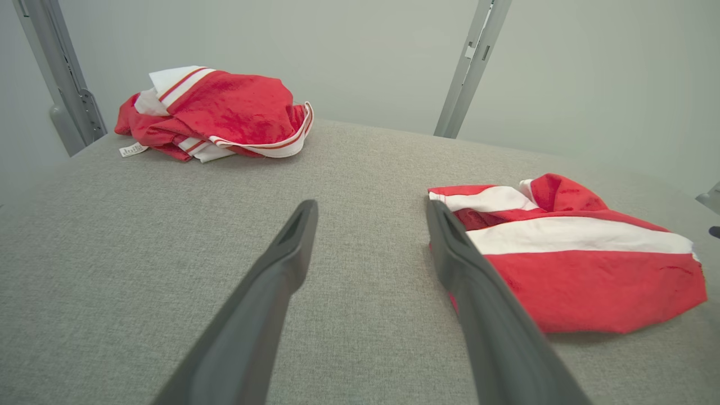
Of the small white sewn-in label at (133, 150) and the point at (334, 353), the one farther from the camera is the small white sewn-in label at (133, 150).
Measured from the camera, the closer of the point at (530, 176) and the point at (355, 75) is the point at (530, 176).
The point at (651, 142) sits 814 millimetres from the camera.
From the lens, the point at (309, 371) is about 175 millimetres away.
The camera is separated from the point at (189, 329) by 181 millimetres.
The distance of the point at (309, 371) from the small white sewn-in label at (133, 150) is about 325 millimetres.
The segment joining the point at (189, 329) and the point at (530, 176) has a length of 451 millimetres.
The image puts the point at (638, 61) at a depth of 680 millimetres.
